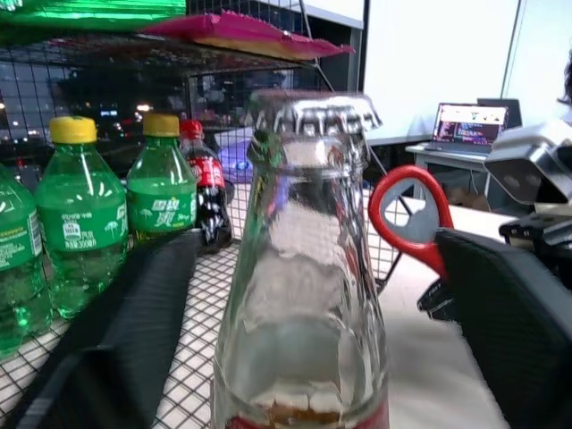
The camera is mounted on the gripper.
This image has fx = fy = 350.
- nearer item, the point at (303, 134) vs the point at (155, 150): point at (303, 134)
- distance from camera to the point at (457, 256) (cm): 8.9
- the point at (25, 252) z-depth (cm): 23.7
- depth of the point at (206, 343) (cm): 26.5
